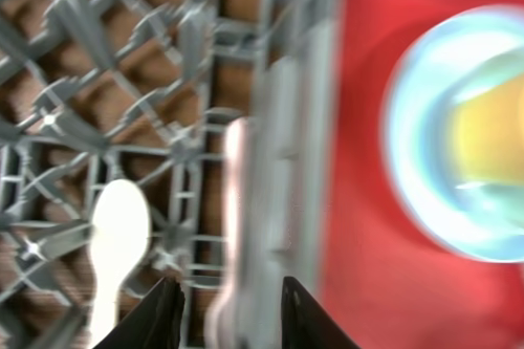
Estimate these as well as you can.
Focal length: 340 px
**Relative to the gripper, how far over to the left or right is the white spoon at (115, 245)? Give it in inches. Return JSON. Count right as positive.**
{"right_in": -2.5}

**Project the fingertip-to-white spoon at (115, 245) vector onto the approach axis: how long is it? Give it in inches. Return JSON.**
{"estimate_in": 3.1}

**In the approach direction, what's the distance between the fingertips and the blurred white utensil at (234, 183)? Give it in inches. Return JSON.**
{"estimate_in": 4.6}

